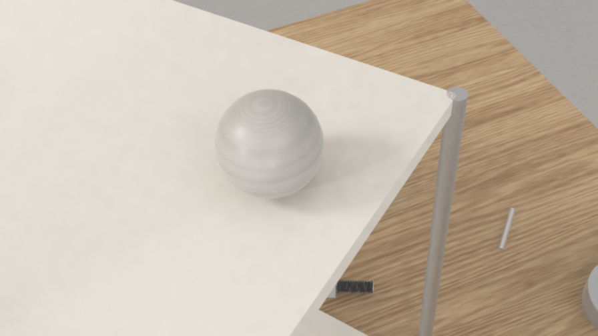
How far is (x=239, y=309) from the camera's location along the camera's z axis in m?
0.211

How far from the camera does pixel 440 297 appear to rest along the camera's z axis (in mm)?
510

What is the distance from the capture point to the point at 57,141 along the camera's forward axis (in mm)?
272

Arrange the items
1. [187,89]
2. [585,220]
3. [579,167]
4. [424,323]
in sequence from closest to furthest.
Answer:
[187,89], [424,323], [585,220], [579,167]

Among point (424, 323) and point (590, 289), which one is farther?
point (590, 289)

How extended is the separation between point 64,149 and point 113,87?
4.1 cm

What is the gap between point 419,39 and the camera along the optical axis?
0.732 metres

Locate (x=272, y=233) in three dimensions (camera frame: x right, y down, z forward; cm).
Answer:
(-0.9, 2.4, 23.0)

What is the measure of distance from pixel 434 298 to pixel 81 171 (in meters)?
0.227

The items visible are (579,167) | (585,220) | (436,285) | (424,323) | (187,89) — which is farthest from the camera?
(579,167)

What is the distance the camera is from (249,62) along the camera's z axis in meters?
0.297

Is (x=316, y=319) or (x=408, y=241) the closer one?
(x=316, y=319)

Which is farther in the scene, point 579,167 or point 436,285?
point 579,167

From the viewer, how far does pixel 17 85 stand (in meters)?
0.300

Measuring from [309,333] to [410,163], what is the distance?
0.897ft

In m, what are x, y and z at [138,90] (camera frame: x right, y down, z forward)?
(-0.073, -0.035, 0.291)

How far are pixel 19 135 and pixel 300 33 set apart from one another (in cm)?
51.8

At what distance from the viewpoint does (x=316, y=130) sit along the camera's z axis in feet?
0.732

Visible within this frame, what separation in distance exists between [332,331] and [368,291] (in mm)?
43

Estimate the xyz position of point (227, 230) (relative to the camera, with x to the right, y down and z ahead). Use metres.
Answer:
(-0.026, 0.023, 0.233)

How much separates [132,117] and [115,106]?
12mm

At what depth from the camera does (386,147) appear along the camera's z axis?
0.833ft

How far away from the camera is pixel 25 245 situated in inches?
9.30
